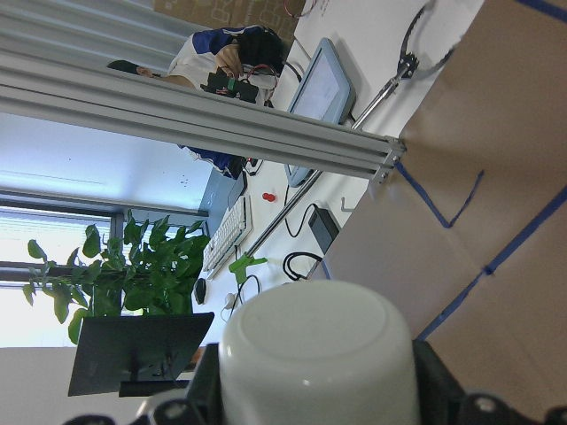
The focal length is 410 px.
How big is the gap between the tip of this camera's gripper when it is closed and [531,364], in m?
0.32

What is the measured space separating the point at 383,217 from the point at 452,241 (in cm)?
13.6

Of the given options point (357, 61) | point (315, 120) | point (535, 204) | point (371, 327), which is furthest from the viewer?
point (357, 61)

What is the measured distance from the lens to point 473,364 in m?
0.43

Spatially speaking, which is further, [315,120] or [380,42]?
[380,42]

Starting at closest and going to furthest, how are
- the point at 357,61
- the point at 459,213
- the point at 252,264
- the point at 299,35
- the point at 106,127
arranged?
the point at 106,127 < the point at 459,213 < the point at 357,61 < the point at 252,264 < the point at 299,35

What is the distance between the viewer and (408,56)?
667mm

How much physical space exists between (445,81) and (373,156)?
0.14 metres

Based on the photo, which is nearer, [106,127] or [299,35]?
[106,127]

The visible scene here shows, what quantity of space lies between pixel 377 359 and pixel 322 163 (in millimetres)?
470

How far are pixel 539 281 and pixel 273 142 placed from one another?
0.33 m

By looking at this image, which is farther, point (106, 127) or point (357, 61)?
point (357, 61)

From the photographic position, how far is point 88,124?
444 millimetres

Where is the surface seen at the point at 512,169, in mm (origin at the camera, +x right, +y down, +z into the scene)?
(237, -45, 429)

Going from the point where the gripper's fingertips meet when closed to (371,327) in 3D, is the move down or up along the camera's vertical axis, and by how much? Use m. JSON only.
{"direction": "up", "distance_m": 0.024}

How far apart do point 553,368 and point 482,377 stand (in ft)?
0.23

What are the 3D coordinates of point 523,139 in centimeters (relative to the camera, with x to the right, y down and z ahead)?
(24.5, -7.5, 42.3)

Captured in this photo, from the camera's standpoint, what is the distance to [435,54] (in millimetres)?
659

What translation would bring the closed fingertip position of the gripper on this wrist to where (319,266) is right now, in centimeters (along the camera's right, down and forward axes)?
(4.9, 4.0, 58.0)

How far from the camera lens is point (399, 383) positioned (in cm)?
11.2

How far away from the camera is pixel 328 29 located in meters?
1.05

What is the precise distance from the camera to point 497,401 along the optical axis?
107 millimetres

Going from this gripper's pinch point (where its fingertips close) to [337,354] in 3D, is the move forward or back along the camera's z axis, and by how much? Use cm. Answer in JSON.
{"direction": "back", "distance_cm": 4.9}

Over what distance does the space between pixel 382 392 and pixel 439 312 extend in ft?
1.35

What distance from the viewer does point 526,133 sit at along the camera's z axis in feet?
1.38

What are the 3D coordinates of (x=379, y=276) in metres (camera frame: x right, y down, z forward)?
(0.134, 0.091, 0.586)

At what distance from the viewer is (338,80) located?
884 millimetres
